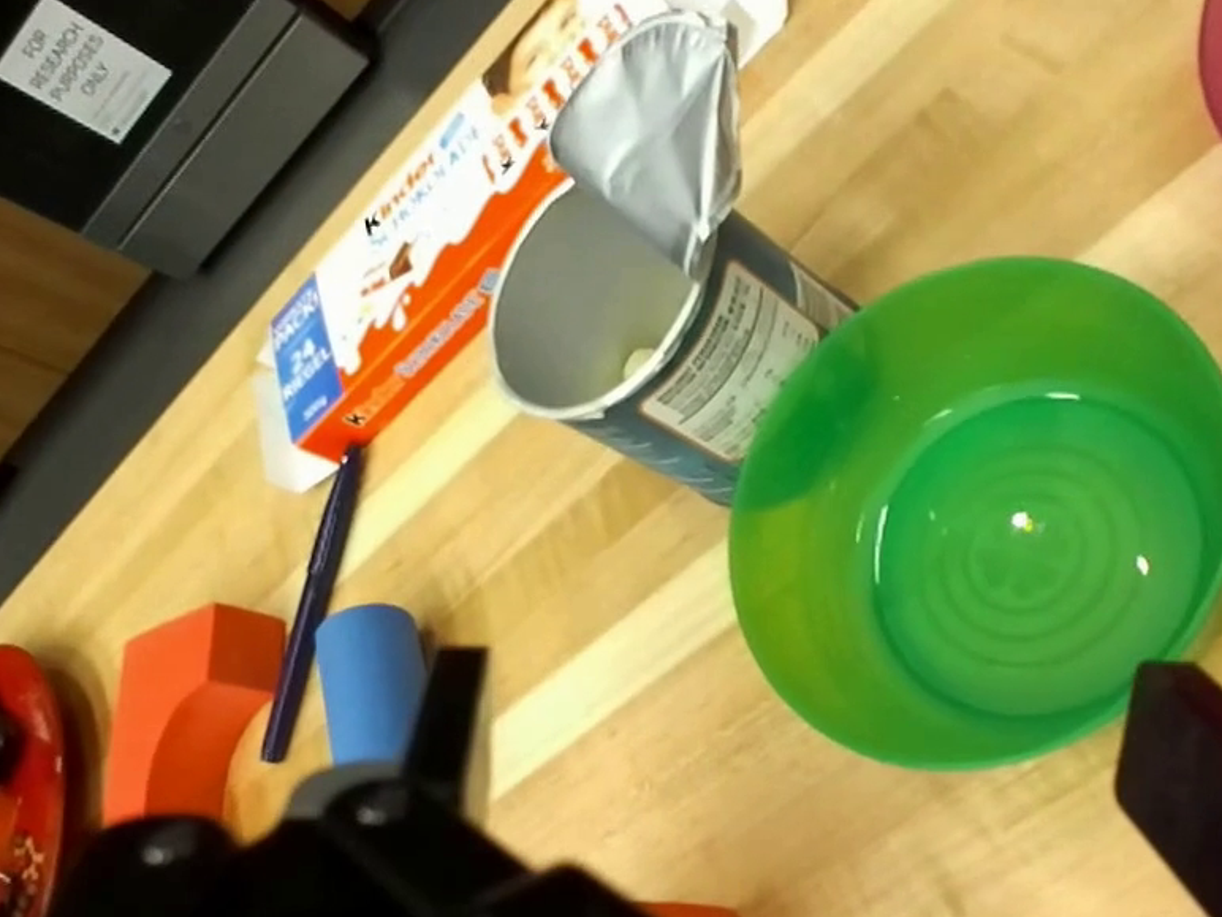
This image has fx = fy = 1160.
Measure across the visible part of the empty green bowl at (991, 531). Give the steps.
Actual size: about 11.9 cm
Edges: (785, 701), (1186, 325)
Size in the image = sqrt((1186 - 785)^2 + (701 - 325)^2) = 550 px
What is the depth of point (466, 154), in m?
0.469
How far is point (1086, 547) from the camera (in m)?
0.286
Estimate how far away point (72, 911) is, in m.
0.096
